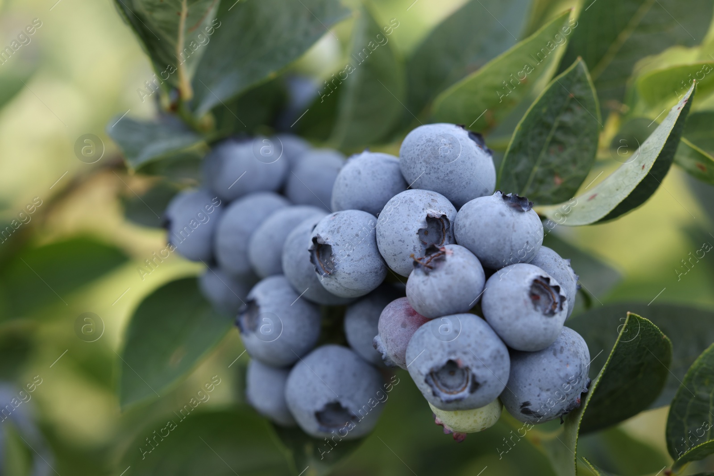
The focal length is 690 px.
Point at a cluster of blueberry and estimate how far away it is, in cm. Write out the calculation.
Position in the image: (360, 272)
Opposite edges: (172, 204), (589, 358)
Size in the image = √((589 - 172)² + (358 - 204)²) = 445 px
Real size ≈ 7.5 cm
Distance from the camera = focal length × real size / size in the image = 690 × 7.5 / 445 = 11.6 cm
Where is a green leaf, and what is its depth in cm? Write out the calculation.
Position in the image: (630, 175)
Opposite edges: (567, 225), (693, 95)
Size in the image = √((693 - 567)² + (225 - 95)²) = 181 px
Real size ≈ 3.1 cm
Distance from the camera = focal length × real size / size in the image = 690 × 3.1 / 181 = 11.8 cm
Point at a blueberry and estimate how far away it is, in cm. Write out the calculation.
Position in the image: (458, 362)
Opposite edges: (409, 340), (505, 383)
Size in the image = √((505 - 409)² + (383 - 340)²) = 105 px
Real size ≈ 1.6 cm
Distance from the camera = focal length × real size / size in the image = 690 × 1.6 / 105 = 10.5 cm
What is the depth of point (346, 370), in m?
0.130
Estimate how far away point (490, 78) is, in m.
0.137
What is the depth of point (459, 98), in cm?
14.2
